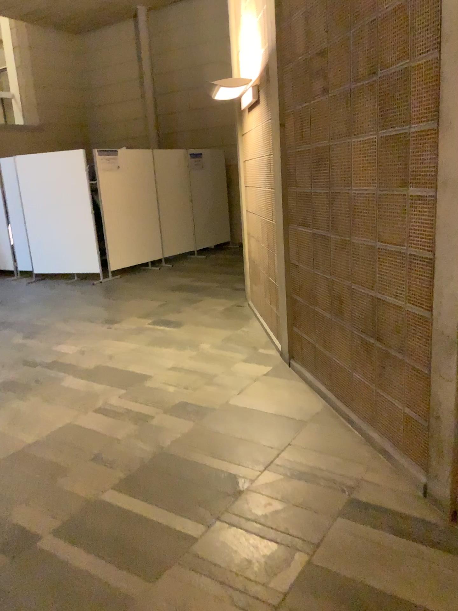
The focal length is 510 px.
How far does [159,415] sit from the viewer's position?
10.6ft

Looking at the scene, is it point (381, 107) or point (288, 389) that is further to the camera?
point (288, 389)

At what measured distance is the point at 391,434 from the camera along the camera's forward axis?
8.34 ft

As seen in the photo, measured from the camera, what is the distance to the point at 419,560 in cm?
191

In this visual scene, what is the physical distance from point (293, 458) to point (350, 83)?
6.24ft

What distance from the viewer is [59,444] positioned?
296cm

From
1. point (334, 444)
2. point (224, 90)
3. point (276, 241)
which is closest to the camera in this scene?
point (334, 444)

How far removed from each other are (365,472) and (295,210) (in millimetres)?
1713

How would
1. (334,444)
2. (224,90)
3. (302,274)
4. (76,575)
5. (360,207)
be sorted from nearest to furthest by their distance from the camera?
(76,575) < (360,207) < (334,444) < (302,274) < (224,90)

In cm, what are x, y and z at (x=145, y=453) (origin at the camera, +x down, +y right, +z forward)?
(85, -45, 279)

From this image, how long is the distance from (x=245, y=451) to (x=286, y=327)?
135cm

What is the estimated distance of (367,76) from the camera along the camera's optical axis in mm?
2320

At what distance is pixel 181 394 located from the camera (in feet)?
11.6

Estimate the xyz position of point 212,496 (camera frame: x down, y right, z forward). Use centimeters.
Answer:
(93, -7, 238)

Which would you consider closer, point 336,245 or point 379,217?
point 379,217

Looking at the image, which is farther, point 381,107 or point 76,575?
point 381,107

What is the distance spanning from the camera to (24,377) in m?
4.02

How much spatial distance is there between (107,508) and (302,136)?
2333 millimetres

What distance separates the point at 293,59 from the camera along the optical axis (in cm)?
309

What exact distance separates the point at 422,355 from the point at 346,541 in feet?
2.72

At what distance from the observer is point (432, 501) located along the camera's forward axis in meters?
2.19

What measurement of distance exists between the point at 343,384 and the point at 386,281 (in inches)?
34.0

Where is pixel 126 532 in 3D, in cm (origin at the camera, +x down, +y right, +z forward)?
(100, -43, 217)
